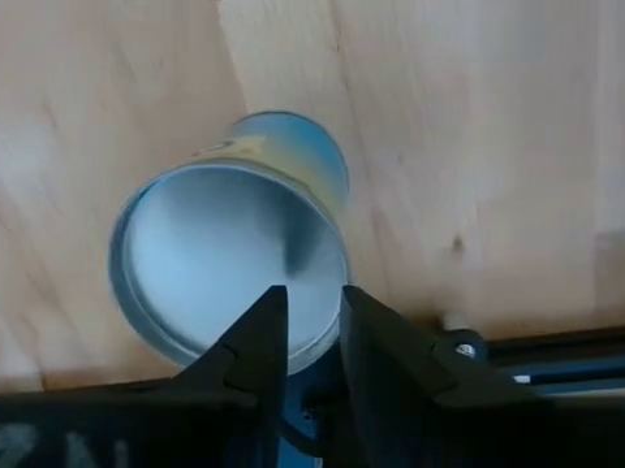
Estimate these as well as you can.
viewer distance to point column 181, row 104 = 18.9 cm.
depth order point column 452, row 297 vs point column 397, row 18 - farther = Point column 452, row 297.
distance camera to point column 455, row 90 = 17.9 cm.
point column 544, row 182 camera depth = 19.1 cm.
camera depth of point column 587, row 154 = 18.5 cm.
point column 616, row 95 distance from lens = 17.6 cm.
